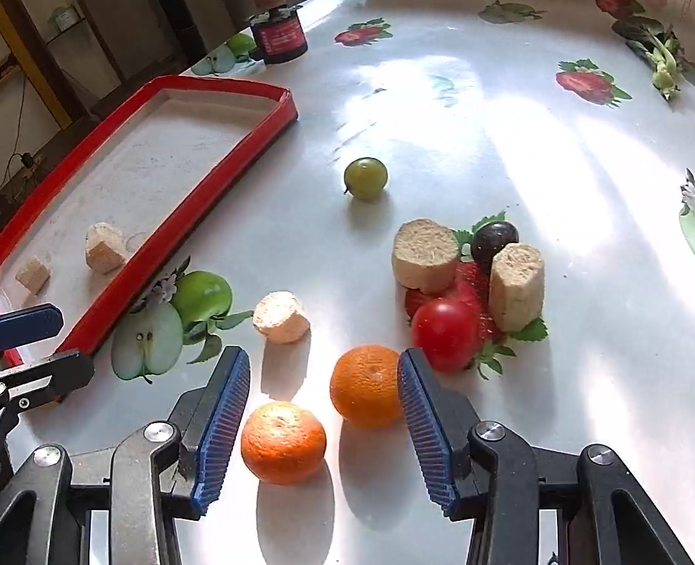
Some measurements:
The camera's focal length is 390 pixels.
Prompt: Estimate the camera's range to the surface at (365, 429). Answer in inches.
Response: 6.7 inches

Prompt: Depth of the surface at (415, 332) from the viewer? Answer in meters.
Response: 0.170 meters

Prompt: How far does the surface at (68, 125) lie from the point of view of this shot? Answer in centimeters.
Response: 159.9 centimeters

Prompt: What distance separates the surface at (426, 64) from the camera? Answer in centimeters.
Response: 33.4 centimeters

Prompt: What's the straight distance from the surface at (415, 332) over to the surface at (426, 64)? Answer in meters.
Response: 0.287 meters

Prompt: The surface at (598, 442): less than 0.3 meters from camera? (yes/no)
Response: yes

